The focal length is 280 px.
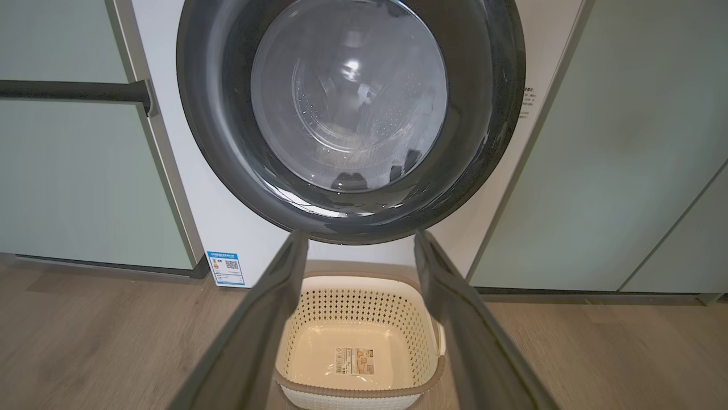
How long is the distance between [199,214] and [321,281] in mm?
279

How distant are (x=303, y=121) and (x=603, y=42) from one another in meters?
0.466

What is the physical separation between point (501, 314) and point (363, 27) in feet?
2.423

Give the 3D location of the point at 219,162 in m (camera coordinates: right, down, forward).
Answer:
(-0.236, -0.061, 0.458)

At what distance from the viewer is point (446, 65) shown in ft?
1.276

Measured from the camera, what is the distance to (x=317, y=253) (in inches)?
24.24

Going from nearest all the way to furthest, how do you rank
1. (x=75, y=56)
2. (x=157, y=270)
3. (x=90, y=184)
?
(x=75, y=56) < (x=90, y=184) < (x=157, y=270)

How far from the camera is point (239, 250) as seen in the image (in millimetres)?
612

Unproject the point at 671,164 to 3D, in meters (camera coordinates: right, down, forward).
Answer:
(0.585, -0.068, 0.500)

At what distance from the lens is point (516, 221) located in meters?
0.572

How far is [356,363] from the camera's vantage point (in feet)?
1.913

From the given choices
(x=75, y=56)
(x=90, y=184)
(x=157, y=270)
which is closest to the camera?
(x=75, y=56)

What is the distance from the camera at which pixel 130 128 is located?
452 mm

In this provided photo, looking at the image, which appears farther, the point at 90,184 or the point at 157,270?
the point at 157,270

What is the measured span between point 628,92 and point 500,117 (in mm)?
229

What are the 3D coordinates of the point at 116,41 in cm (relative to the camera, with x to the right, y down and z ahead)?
(-35.4, -22.7, 38.1)

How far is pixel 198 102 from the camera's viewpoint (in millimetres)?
398

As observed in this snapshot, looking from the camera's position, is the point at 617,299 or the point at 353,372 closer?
the point at 353,372

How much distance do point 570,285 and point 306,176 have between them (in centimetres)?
70.2

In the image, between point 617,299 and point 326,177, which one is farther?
point 617,299

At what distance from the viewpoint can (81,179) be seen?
0.507 meters

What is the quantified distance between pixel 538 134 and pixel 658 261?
1.751 ft

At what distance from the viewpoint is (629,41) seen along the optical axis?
15.04 inches
